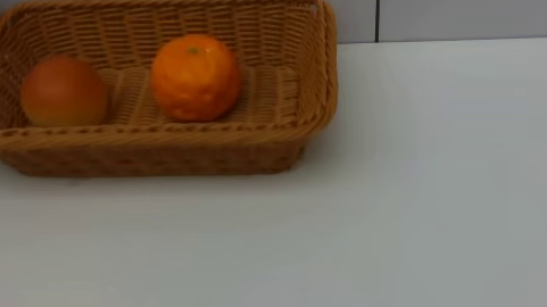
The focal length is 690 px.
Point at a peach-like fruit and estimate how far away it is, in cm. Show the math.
Location: (61, 92)
Endpoints: (21, 90), (109, 90)
Apparent span = 109 - 21 = 88 px
Real span ≈ 6.7 cm
Depth = focal length × real span / apparent span = 690 × 6.7 / 88 = 52.5 cm
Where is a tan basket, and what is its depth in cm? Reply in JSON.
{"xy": [149, 152], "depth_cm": 51.8}
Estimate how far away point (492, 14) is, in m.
0.651
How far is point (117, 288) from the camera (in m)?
0.477
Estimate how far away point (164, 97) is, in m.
0.558
